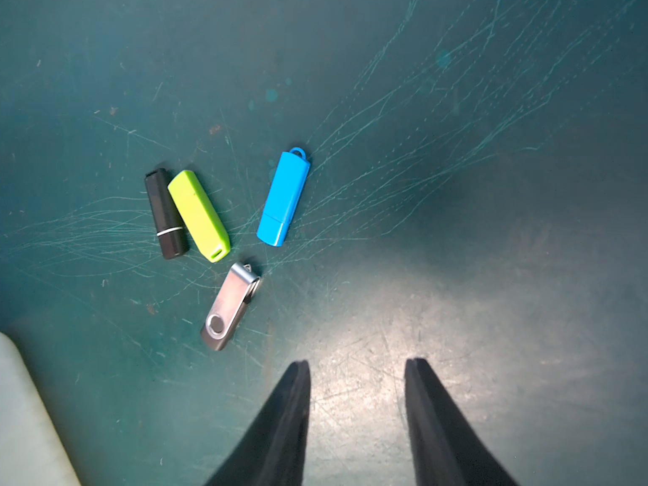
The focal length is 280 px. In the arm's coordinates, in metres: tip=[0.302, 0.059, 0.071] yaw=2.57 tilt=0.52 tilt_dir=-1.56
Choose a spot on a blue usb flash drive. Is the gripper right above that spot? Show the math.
Blue usb flash drive: at (293, 165)
Spot straight below the gripper: (387, 316)
Offset right in the image ≈ -0.054 m
Offset up in the image ≈ 0.078 m
Image right, in the arm's axes = (cos(yaw), sin(yaw)) = (cos(2.57), sin(2.57)) = (-0.841, 0.541)
Image up, in the arm's axes = (-sin(yaw), cos(yaw)) = (-0.541, -0.841)
Move = offset right × image right + offset up × image up = -0.054 × (-0.841, 0.541) + 0.078 × (-0.541, -0.841) = (0.003, -0.095) m
New position = tip + move = (0.302, 0.059) + (0.003, -0.095) = (0.305, -0.036) m
Length of the move = √(0.003² + (-0.095)²) = 0.095 m
Lined up (within 0.02 m)? 0.095 ≥ 0.02, so no
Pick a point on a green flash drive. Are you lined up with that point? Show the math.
Green flash drive: at (187, 192)
Spot straight below the gripper: (387, 316)
Offset right in the image ≈ -0.132 m
Offset up in the image ≈ 0.066 m
Image right, in the arm's axes = (cos(yaw), sin(yaw)) = (cos(2.57), sin(2.57)) = (-0.841, 0.541)
Image up, in the arm's axes = (-sin(yaw), cos(yaw)) = (-0.541, -0.841)
Move = offset right × image right + offset up × image up = -0.132 × (-0.841, 0.541) + 0.066 × (-0.541, -0.841) = (0.075, -0.127) m
New position = tip + move = (0.302, 0.059) + (0.075, -0.127) = (0.377, -0.068) m
Length of the move = √(0.075² + (-0.127)²) = 0.147 m
Lined up (within 0.02 m)? 0.147 ≥ 0.02, so no
